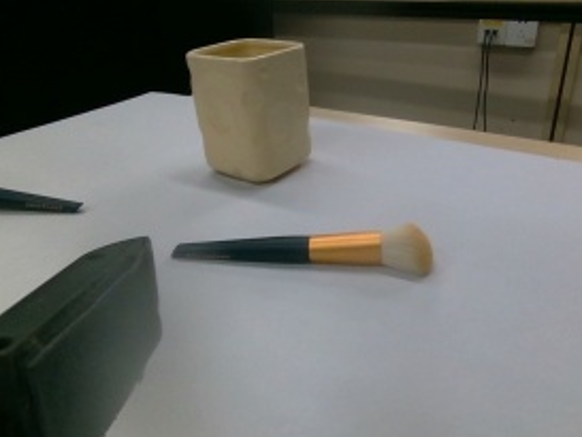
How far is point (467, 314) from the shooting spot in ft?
0.81

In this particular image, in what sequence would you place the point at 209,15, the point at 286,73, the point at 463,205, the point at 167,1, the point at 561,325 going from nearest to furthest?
the point at 561,325, the point at 463,205, the point at 286,73, the point at 167,1, the point at 209,15

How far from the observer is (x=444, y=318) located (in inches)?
9.68

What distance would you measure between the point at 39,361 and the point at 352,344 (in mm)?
195

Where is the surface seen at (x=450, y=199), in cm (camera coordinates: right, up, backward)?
(13.0, 1.6, -36.3)

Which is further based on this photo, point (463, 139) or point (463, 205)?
point (463, 139)

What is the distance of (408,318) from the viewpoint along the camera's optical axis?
24.9cm

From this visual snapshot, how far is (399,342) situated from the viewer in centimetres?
23.5

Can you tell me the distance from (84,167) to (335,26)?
135.0 centimetres

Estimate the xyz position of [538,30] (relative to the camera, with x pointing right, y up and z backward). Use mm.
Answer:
(726, 552, -1286)

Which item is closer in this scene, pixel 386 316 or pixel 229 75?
pixel 386 316

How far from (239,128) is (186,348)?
0.658ft

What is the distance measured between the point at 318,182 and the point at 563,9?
0.94 m

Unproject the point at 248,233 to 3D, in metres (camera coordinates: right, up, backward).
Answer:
(-0.030, -0.011, -0.347)

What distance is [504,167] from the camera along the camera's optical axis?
40.7 cm

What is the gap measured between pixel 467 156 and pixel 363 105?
4.344 feet

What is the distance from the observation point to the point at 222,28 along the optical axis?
1254mm

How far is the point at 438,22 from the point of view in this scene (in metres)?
1.43

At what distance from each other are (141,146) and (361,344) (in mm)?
386

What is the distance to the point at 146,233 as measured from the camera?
361 millimetres

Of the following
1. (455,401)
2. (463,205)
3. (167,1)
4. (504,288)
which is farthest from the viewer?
(167,1)

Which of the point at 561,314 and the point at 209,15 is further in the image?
the point at 209,15

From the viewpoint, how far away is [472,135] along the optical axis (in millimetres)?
540
